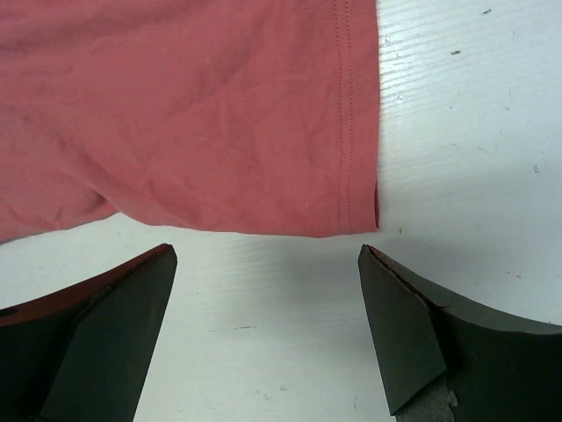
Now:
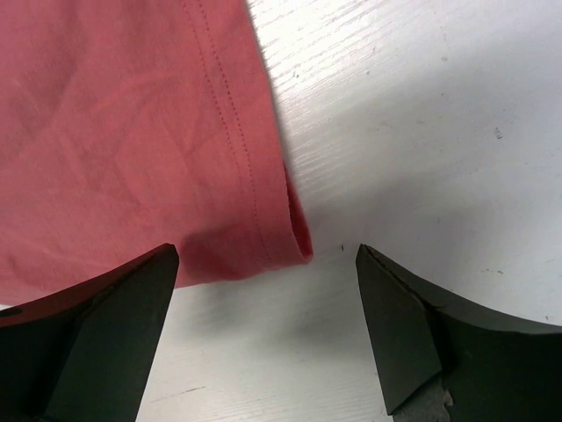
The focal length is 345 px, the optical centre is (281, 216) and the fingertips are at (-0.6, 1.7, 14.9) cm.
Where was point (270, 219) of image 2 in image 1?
[354, 195]
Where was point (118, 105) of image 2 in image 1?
[270, 90]
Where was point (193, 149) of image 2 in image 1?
[313, 132]
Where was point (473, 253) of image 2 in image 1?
[500, 257]
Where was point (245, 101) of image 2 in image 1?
[361, 107]
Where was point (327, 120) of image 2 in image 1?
[413, 133]
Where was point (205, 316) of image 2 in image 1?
[277, 265]
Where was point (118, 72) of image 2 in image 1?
[277, 69]
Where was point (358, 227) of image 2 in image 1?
[417, 216]
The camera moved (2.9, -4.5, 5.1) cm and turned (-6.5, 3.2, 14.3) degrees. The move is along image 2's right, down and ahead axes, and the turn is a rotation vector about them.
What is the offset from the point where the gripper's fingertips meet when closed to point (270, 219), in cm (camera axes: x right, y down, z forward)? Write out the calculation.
Same point in image 1: (354, 195)
Lens distortion: small
Corrected for the turn = (354, 195) rotated by (6.5, -3.2, -14.3) degrees = (323, 141)
Shift in y = 141 − 219 = -78 px
Pixels from centre = 141 − 216 = -75 px
Depth = (focal length × move down − pixels from centre × move ahead) ÷ shift = (345 × (-4.5) − (-75) × 5.1) ÷ (-78) = (-1552.5 − (-382.5)) ÷ (-78) = -1170 ÷ (-78) = 15.0 cm
Right of the camera = (x − centre x) × depth ÷ focal length = (270 − 281) × 15.0 ÷ 345 = -0.5 cm
Down from the camera = (y − centre y) × depth ÷ focal length = (219 − 216) × 15.0 ÷ 345 = 0.1 cm
Offset = (right, down, depth) − fingertips = (-0.5, 0.1, 15.0) − (-0.6, 1.7, 14.9) = (0.1, -1.6, 0.1) cm
Between the fingers? maybe
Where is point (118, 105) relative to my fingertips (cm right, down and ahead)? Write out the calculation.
Same point in image 1: (270, 90)
Lens distortion: small
Corrected for the turn = (270, 90) rotated by (6.5, -3.2, -14.3) degrees = (212, 53)
Shift in x = 212 − 118 = 94 px
Pixels from centre = 212 − 281 = -69 px
Depth = (focal length × move right − pixels from centre × move ahead) ÷ shift = (345 × 2.9 − (-69) × 5.1) ÷ 94 = (1000.5 − (-351.9)) ÷ 94 = 1352.4 ÷ 94 = 14.4 cm
Right of the camera = (x − centre x) × depth ÷ focal length = (118 − 281) × 14.4 ÷ 345 = -6.8 cm
Down from the camera = (y − centre y) × depth ÷ focal length = (105 − 216) × 14.4 ÷ 345 = -4.6 cm
Offset = (right, down, depth) − fingertips = (-6.8, -4.6, 14.4) − (-0.6, 1.7, 14.9) = (-6.2, -6.3, -0.5) cm
Between the fingers? no
